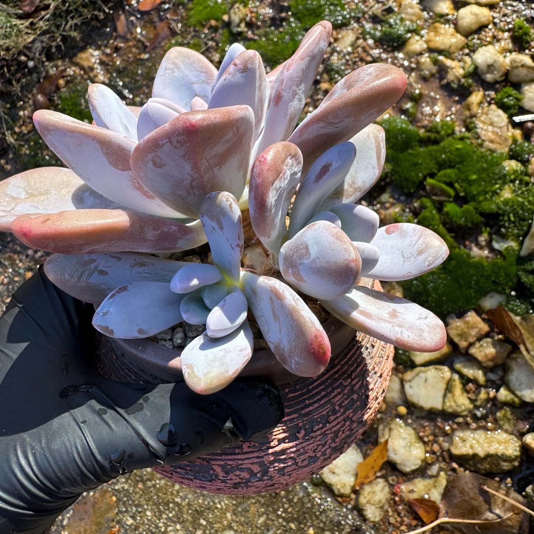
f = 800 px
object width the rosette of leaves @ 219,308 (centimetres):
7
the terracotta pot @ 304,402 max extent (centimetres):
10
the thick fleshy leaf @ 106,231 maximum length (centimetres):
6
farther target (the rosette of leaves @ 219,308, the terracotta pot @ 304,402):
terracotta pot
